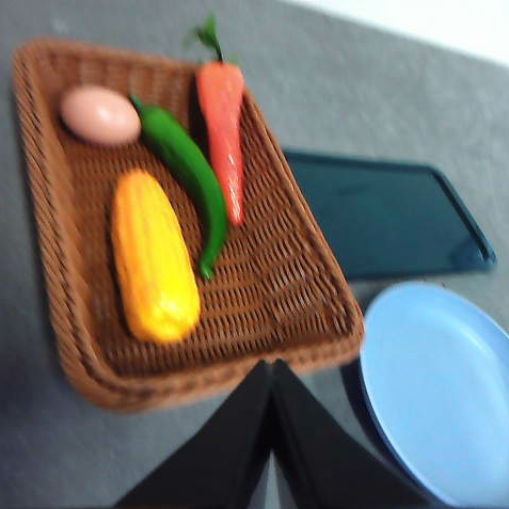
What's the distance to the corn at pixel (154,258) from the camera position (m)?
Roughly 0.309 meters.
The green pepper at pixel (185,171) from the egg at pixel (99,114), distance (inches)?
Roughly 3.1 inches.
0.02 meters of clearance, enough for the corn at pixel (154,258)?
nope
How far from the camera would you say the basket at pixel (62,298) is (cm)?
That's 26.6 centimeters.
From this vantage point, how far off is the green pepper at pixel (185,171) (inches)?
About 16.2 inches.
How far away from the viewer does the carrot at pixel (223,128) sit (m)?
0.424 meters from the camera.
